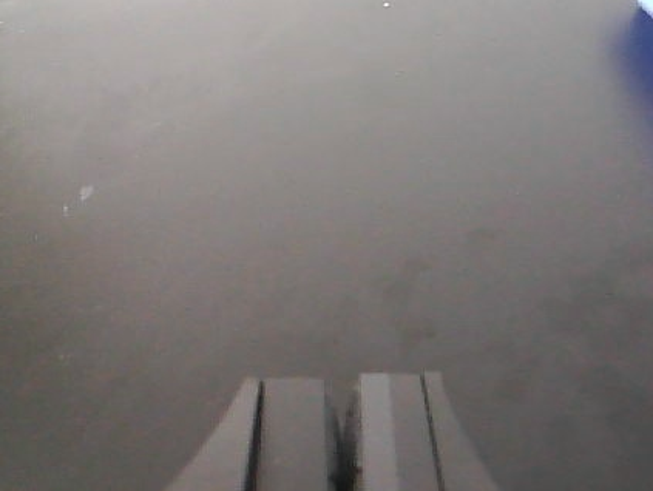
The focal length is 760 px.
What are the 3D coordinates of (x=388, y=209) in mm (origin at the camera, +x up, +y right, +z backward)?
(17, 30, -364)

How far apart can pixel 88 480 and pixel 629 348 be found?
19.9 centimetres

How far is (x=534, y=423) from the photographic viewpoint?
254mm

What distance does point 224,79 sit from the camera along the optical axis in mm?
517

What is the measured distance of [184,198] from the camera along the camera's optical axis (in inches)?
16.08

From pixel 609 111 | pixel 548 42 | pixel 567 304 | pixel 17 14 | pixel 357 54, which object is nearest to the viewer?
pixel 567 304

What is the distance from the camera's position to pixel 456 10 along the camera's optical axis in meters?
0.534

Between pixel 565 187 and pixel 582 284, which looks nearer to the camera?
pixel 582 284

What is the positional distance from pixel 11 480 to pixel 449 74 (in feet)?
1.056

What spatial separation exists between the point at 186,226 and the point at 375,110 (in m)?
0.134

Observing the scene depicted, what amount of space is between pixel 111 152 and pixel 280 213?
14.5 centimetres

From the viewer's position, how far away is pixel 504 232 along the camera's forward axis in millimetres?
334

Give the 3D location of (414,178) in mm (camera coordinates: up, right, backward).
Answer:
(34, 45, -381)

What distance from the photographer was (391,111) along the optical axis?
43.9 centimetres

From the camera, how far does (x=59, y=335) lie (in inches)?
13.39

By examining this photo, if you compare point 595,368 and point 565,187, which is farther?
point 565,187

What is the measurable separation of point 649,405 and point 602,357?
24 mm

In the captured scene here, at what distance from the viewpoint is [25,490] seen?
0.277 metres

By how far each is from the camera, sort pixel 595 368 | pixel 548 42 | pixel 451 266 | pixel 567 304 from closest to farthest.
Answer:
pixel 595 368 → pixel 567 304 → pixel 451 266 → pixel 548 42

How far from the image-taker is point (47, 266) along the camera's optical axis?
385 mm

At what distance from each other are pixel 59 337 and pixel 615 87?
310 mm

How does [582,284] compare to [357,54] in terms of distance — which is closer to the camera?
[582,284]

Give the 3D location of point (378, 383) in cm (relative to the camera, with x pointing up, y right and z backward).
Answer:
(-1.9, 0.7, -10.6)
